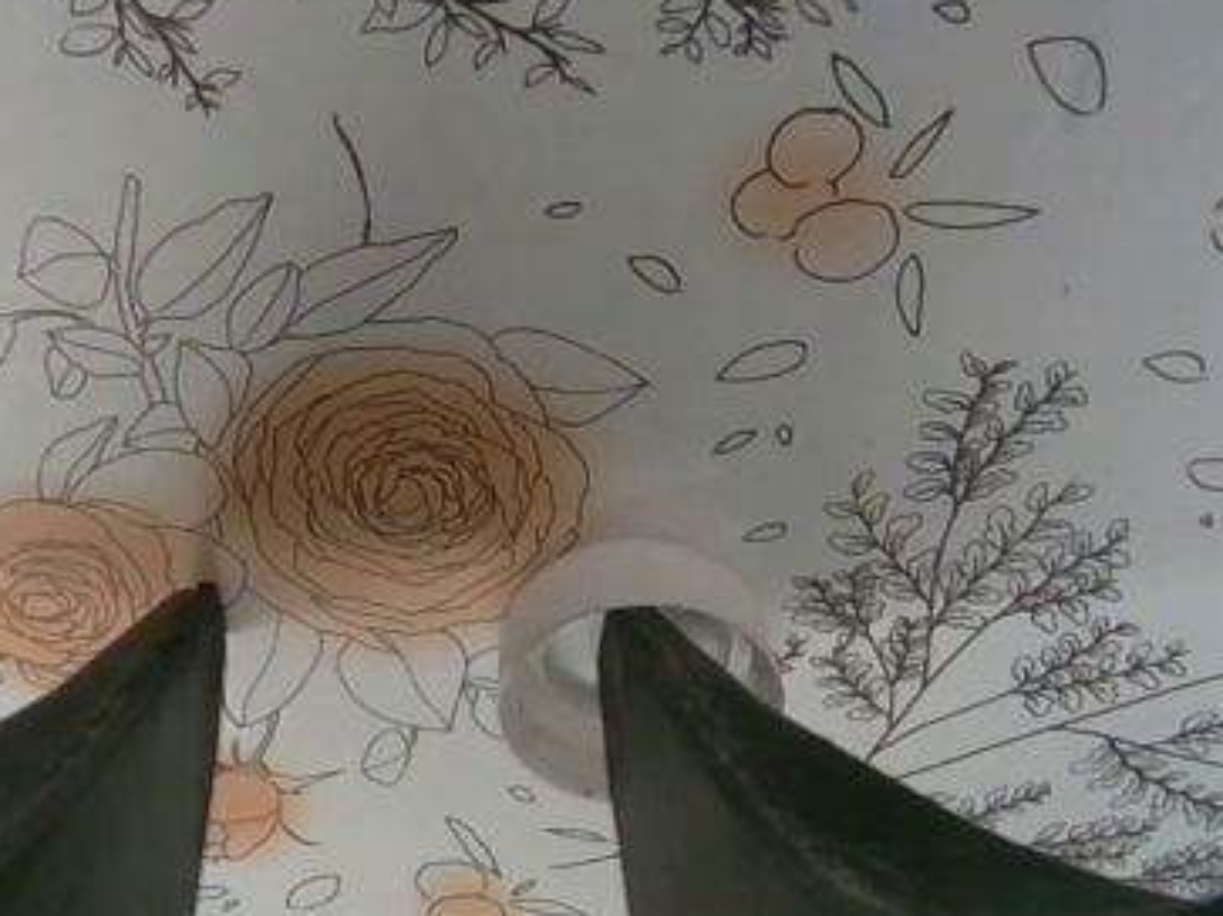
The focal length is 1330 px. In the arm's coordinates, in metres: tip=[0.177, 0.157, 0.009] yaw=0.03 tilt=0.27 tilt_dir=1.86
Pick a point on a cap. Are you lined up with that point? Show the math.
Cap: pixel (571, 665)
Where the gripper would land: (410, 615)
Gap right in the image ≈ 0.018 m
Gap up in the image ≈ -0.007 m
Image right, in the arm's axes = (cos(yaw), sin(yaw)) = (cos(0.03), sin(0.03)) = (1.000, 0.030)
Image up, in the arm's axes = (-sin(yaw), cos(yaw)) = (-0.030, 1.000)
Move = gap right · image right + gap up · image up = 0.018 · (1.000, 0.030) + (-0.007) · (-0.030, 1.000) = (0.018, -0.006) m
Target = tip + move = (0.177, 0.157) + (0.018, -0.006) = (0.195, 0.151) m
Distance to move = √(0.018² + (-0.006)²) = 0.019 m
Lined up (within 0.02 m)? 0.019 < 0.02, so yes
